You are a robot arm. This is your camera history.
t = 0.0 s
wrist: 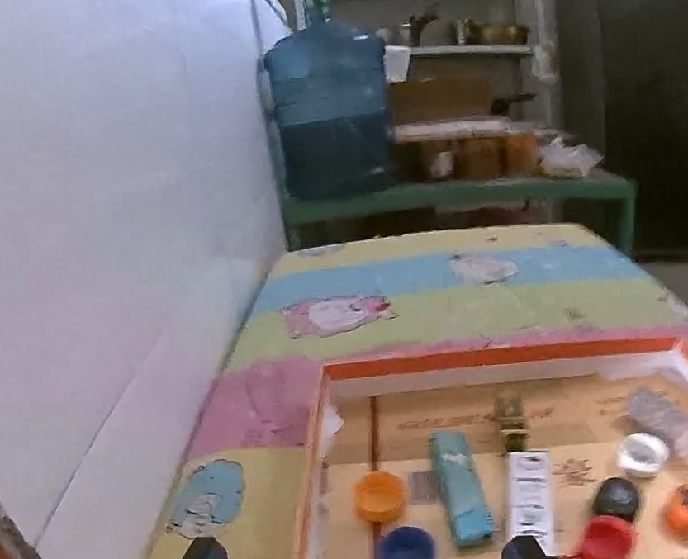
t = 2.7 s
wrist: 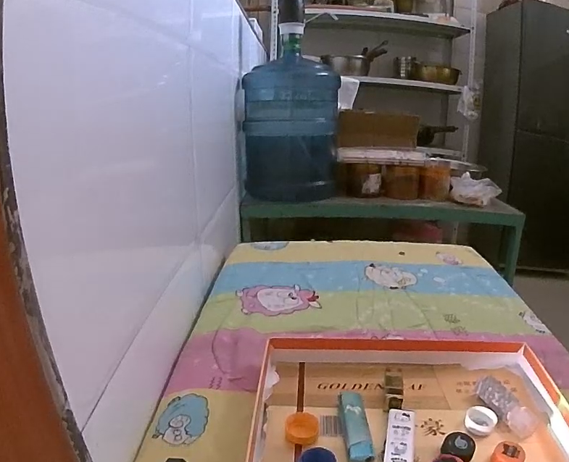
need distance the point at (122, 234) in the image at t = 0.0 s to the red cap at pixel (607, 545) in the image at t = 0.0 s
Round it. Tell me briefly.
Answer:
My estimate is 36cm.
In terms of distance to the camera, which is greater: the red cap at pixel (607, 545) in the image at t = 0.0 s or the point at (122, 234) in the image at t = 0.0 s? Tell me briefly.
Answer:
The point at (122, 234) in the image at t = 0.0 s, I'd say.
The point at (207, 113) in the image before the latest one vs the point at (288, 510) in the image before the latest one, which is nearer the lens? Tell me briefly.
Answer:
I'd say the point at (288, 510) in the image before the latest one.
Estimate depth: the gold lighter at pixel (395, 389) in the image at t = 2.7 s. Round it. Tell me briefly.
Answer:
Its depth is about 39cm.
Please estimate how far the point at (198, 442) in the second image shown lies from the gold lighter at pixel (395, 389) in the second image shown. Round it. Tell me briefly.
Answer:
Looks like 19cm.
